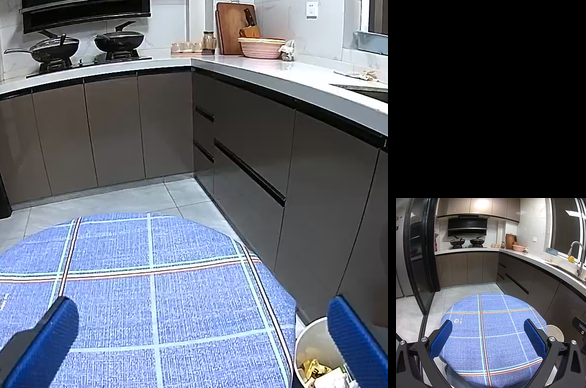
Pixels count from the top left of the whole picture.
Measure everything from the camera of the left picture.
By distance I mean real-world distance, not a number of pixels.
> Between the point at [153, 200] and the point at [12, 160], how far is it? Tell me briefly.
Close to 35.9 in.
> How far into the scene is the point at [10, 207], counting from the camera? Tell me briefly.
69.3 in.
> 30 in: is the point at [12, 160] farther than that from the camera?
yes
